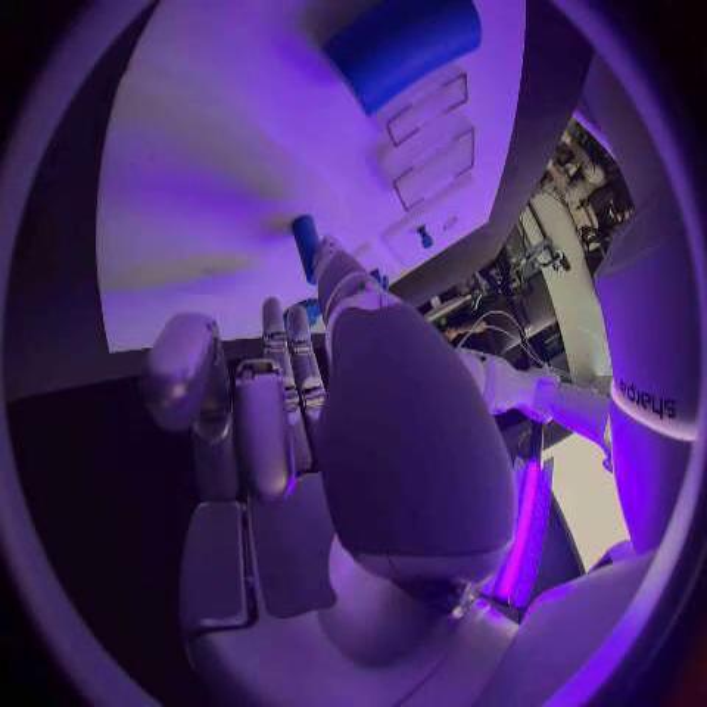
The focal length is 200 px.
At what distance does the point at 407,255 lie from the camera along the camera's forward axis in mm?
262

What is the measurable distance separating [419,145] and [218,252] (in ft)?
0.482

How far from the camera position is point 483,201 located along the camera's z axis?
0.200 metres

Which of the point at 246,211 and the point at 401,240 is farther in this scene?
the point at 401,240

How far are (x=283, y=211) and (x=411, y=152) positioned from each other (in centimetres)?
9.1

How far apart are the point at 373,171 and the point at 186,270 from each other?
0.147 m

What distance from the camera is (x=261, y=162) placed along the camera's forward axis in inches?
3.21

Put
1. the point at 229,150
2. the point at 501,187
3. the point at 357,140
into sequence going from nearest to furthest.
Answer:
the point at 229,150 < the point at 357,140 < the point at 501,187

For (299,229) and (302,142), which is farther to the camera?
(299,229)

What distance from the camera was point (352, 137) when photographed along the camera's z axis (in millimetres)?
91

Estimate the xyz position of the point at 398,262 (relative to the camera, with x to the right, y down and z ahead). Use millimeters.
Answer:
(73, -106, 273)

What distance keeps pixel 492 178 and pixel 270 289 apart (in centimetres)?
27.8

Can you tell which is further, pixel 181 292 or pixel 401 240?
pixel 401 240

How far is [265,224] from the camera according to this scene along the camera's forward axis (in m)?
0.119

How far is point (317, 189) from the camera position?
11.5 centimetres

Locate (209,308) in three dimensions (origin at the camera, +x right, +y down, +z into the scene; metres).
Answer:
(-0.138, -0.036, 0.167)

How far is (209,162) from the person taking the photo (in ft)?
0.217

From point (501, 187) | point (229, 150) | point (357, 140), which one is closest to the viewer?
point (229, 150)

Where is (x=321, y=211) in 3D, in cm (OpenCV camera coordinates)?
(-2.0, -8.6, 13.4)

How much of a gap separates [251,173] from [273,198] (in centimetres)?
2.2

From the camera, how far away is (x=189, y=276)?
4.56 inches

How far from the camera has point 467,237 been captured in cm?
29.8

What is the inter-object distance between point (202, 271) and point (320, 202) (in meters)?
0.098
